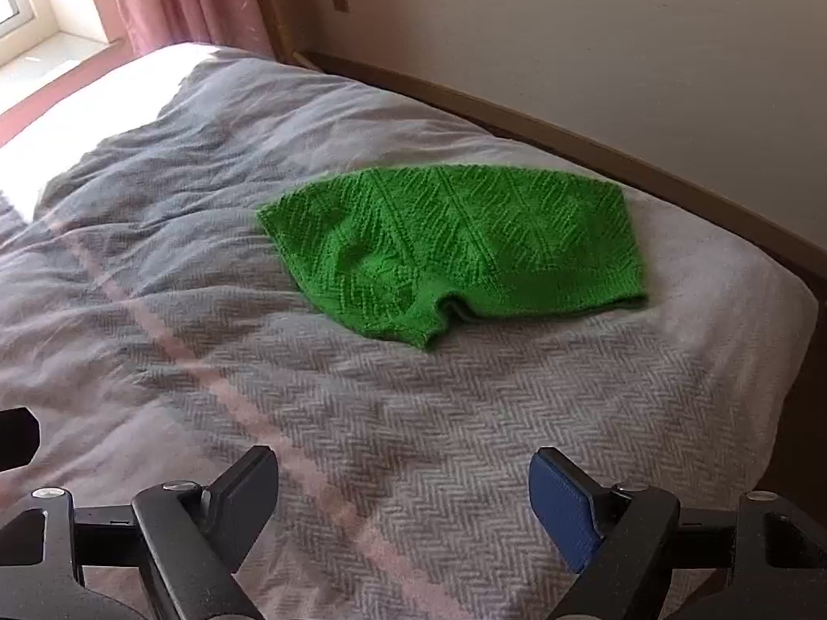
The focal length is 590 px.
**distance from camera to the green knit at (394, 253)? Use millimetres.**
719 millimetres

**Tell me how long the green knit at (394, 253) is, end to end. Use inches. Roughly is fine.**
17 inches

